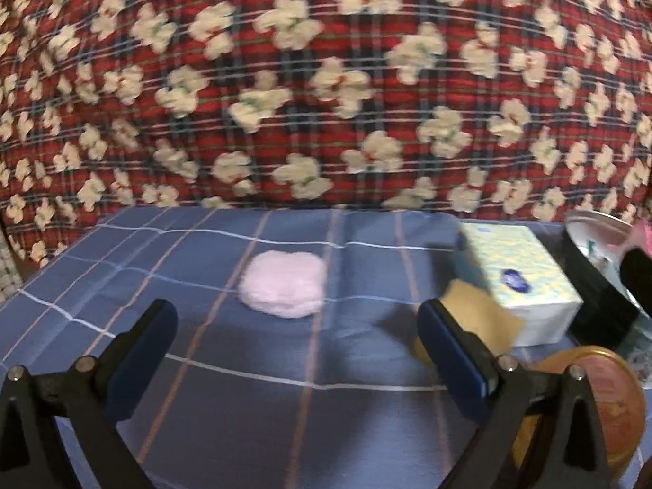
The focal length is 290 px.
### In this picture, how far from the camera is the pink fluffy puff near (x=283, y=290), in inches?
8.8

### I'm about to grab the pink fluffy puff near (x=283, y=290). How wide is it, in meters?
0.069

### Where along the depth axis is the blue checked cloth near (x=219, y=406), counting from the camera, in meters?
0.155

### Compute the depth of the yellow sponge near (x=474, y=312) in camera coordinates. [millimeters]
149

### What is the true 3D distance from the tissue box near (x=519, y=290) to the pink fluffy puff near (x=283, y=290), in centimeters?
18.5

